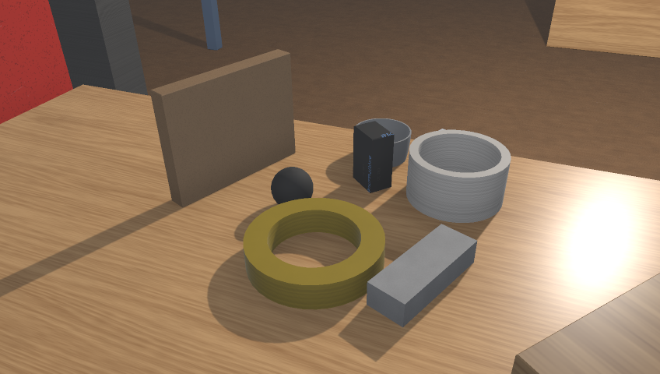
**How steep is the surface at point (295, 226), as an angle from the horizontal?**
90°

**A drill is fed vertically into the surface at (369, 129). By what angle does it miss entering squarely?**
0°

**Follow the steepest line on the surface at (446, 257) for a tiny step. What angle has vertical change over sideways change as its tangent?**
0°

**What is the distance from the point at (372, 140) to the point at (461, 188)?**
92 mm

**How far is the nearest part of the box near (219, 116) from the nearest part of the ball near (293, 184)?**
55 mm

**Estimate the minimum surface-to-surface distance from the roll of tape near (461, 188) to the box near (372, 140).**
15 mm

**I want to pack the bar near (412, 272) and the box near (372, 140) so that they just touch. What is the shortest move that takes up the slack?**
97 mm

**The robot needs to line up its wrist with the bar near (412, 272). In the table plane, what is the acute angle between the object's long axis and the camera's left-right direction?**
47°

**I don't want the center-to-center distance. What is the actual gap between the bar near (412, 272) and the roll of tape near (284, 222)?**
8 mm

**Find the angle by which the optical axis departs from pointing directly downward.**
58°

